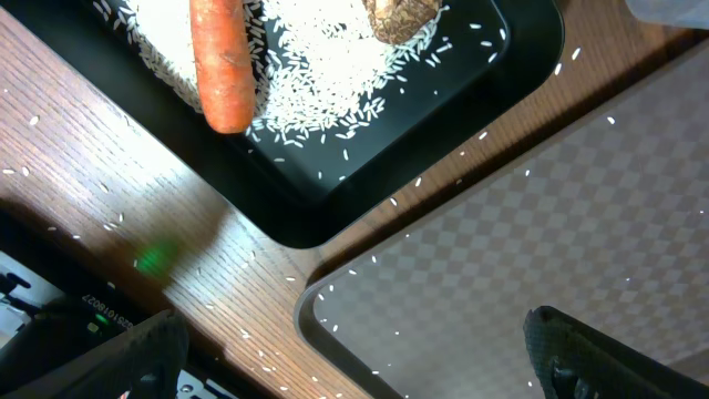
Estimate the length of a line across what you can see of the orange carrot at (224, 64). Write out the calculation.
Physical size ~ 2.6 cm
Endpoints: (197, 68), (249, 62)
Apparent size = sqrt((249 - 197)**2 + (68 - 62)**2) = 52 px
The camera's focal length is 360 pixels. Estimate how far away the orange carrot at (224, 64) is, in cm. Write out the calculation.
Distance = focal length * physical size / apparent size = 360 * 2.6 / 52 = 18.0 cm
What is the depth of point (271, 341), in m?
0.311
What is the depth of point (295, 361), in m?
0.323
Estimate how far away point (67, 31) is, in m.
0.174
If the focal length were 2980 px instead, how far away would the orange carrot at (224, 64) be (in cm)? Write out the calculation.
Distance = focal length * physical size / apparent size = 2980 * 2.6 / 52 = 149.0 cm
